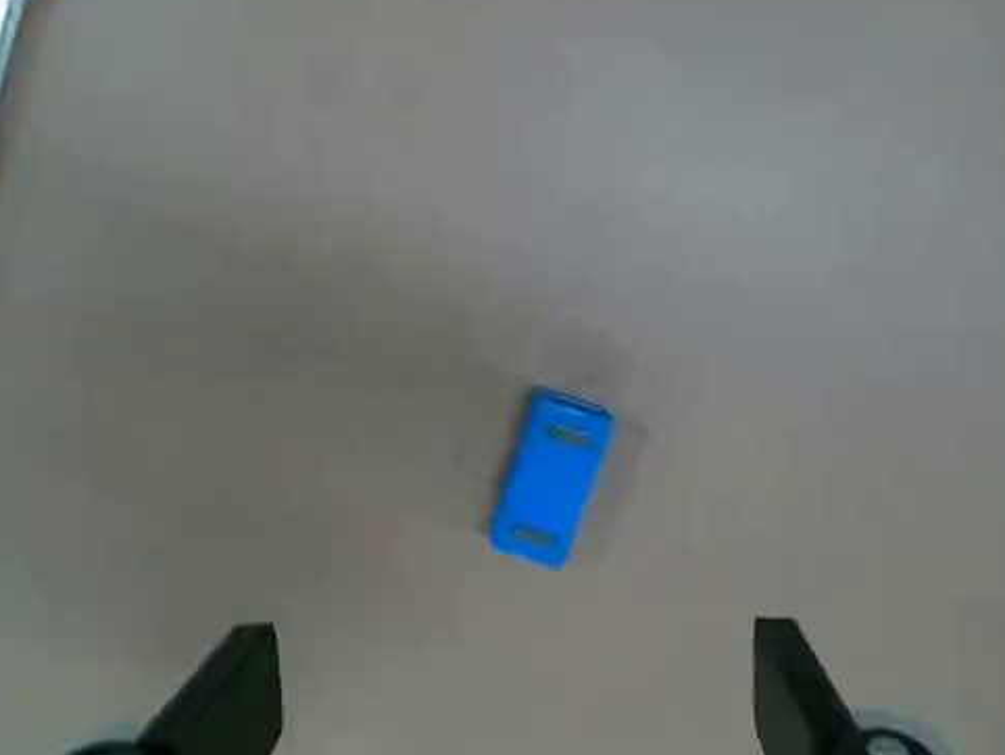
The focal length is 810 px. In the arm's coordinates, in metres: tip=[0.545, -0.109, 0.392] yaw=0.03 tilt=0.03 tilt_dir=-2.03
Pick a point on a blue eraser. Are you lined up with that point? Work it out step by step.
Blue eraser: pixel (568, 430)
Where the gripper would land: (564, 342)
Error right in the picture ≈ 0.002 m
Error up in the picture ≈ -0.053 m
Picture right, in the arm's axes = (cos(yaw), sin(yaw)) = (cos(0.03), sin(0.03)) = (1.000, 0.030)
Picture up, in the arm's axes = (-sin(yaw), cos(yaw)) = (-0.030, 1.000)
Move = error right × picture right + error up × picture up = 0.002 × (1.000, 0.030) + (-0.053) × (-0.030, 1.000) = (0.004, -0.053) m
Goal = tip + move = (0.545, -0.109) + (0.004, -0.053) = (0.549, -0.162) m
Length of the move = √(0.004² + (-0.053)²) = 0.053 m
Lined up (within 0.02 m)? 0.053 ≥ 0.02, so no
